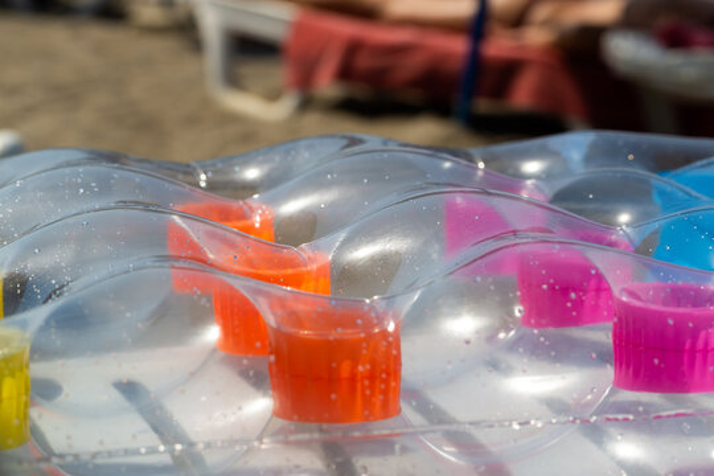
How far away does the red towel sit from the point where this was shot? I need it in metres.

Its depth is about 3.90 m.

